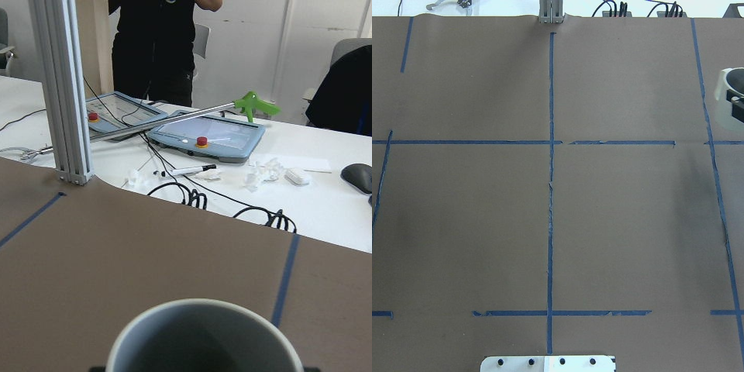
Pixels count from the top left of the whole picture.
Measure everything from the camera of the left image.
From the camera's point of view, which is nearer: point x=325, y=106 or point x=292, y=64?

Point x=325, y=106 is nearer the lens.

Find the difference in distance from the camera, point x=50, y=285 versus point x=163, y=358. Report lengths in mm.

295 millimetres, approximately.

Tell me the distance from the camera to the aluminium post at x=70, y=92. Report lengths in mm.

Maybe 549 millimetres.

